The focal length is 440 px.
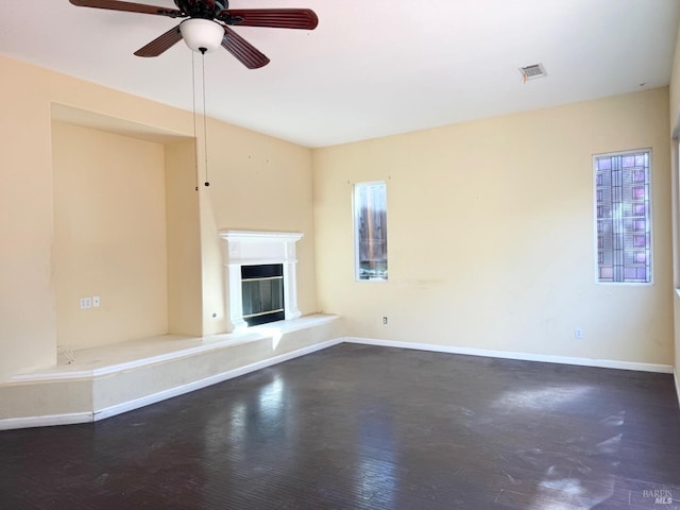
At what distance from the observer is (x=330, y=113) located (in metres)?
5.10

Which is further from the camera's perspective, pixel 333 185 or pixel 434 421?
pixel 333 185

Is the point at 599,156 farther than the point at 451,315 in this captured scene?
No

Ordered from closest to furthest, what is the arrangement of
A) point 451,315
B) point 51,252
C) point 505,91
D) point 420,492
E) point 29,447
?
point 420,492 < point 29,447 < point 51,252 < point 505,91 < point 451,315

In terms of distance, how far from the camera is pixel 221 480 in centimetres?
262

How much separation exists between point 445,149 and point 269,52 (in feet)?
9.85

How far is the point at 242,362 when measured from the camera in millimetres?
4984

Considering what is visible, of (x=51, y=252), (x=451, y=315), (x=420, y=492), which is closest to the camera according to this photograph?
(x=420, y=492)

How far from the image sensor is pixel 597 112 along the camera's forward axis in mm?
4820

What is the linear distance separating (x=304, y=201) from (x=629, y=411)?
15.8 ft

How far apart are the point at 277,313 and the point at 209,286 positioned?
129 centimetres

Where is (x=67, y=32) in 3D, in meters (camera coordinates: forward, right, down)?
(3.12, -1.94, -1.58)

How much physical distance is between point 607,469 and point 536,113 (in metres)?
3.93

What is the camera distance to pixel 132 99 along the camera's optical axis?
4.42 metres

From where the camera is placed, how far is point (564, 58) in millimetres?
3750

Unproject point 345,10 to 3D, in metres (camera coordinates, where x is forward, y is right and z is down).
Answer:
(2.88, 0.04, -1.61)

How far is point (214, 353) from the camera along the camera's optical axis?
4656mm

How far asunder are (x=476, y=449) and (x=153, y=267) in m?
4.10

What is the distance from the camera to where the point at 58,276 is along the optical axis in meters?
4.41

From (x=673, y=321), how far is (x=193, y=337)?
512 cm

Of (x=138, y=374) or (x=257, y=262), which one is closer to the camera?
(x=138, y=374)

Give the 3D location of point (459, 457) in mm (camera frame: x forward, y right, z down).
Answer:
(2857, 778, 1317)

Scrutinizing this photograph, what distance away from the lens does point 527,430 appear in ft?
10.6
